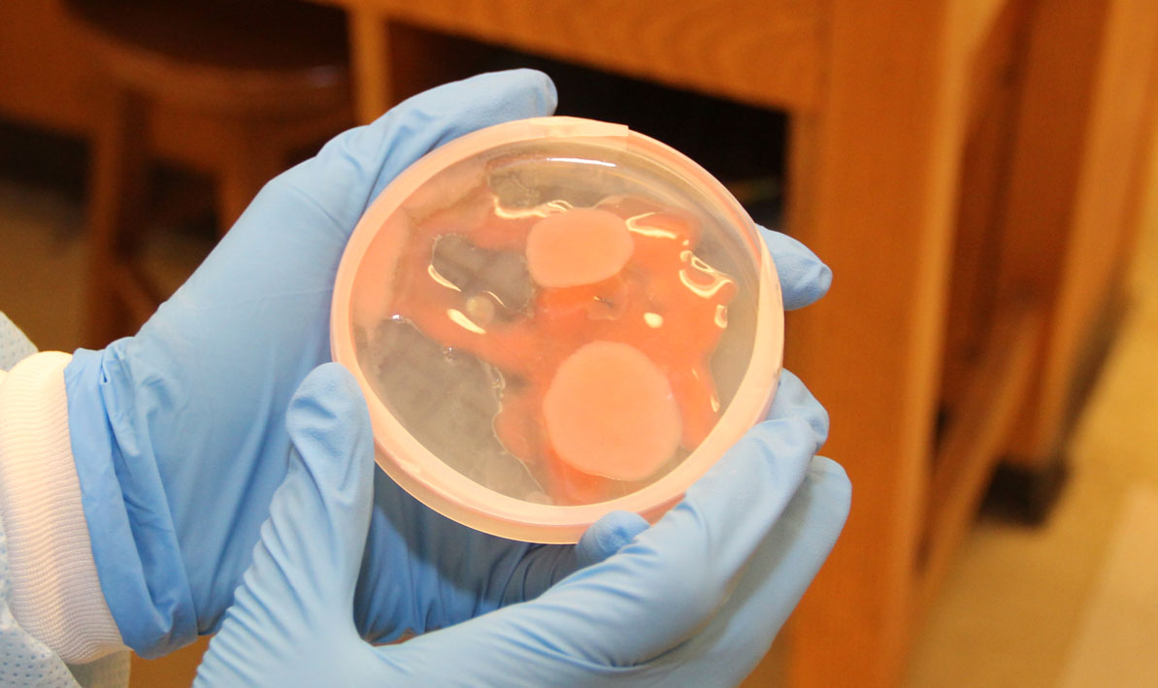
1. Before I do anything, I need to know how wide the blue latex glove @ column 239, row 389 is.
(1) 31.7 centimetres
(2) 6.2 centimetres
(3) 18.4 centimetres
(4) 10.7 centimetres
4
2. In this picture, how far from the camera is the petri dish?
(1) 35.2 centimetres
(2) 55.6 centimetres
1
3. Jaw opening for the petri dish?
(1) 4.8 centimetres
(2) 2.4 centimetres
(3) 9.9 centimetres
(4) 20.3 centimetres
3
